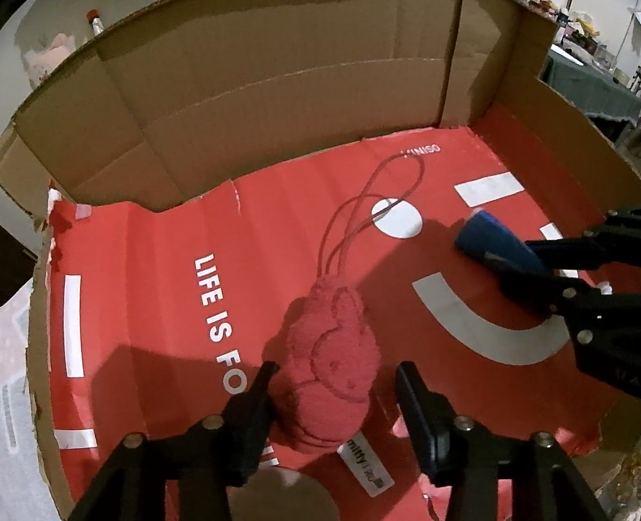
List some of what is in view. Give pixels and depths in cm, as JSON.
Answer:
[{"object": "cardboard box", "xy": [290, 89], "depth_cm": 15.3}, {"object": "red plush toy", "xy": [332, 369], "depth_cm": 9.7}, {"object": "white tag", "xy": [365, 462], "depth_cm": 10.3}]

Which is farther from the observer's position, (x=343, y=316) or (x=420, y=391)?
(x=343, y=316)

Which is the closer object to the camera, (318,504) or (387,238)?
(318,504)

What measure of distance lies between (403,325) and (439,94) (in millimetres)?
181

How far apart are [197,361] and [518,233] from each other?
8.50 inches

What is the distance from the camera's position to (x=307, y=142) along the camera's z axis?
0.19m

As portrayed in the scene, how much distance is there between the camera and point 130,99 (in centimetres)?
11.3

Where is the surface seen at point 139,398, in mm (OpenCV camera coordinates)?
(-91, 64, 108)

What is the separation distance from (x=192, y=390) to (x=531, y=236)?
0.23m

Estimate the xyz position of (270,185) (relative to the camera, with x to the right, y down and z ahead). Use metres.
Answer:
(-0.034, -0.051, 0.189)

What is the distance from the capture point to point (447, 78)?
172 mm

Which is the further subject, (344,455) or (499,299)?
(499,299)

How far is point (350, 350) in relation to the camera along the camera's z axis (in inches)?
4.04

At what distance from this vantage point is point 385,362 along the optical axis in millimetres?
127

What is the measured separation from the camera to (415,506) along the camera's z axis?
89mm

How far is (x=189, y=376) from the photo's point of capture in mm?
130

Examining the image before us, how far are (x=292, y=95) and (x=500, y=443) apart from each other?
0.20m

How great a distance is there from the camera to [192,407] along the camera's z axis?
12.1cm
